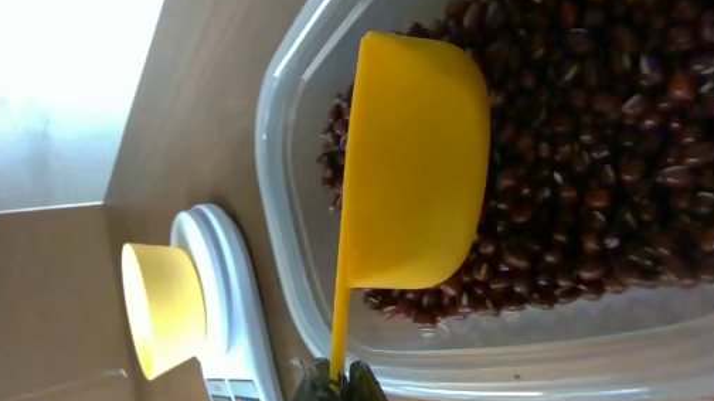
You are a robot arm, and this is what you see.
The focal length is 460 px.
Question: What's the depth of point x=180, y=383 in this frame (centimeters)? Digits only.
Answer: 64.8

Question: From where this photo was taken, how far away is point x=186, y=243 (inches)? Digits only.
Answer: 15.8

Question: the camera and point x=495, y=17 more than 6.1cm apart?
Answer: yes

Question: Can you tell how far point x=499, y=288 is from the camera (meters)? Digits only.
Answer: 0.142

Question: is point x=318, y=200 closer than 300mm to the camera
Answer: yes

